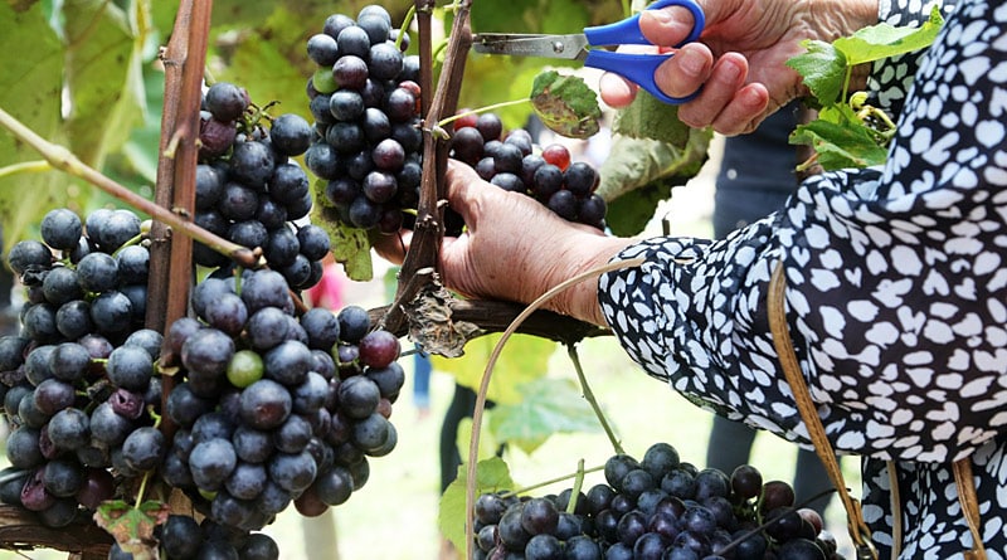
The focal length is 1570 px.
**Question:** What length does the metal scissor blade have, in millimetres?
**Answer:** 66

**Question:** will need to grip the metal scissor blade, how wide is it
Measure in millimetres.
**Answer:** 12

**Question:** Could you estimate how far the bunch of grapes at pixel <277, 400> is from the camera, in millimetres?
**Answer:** 652

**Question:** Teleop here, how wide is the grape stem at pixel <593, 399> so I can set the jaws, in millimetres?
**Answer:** 5

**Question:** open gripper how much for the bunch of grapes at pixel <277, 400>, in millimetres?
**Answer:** 96

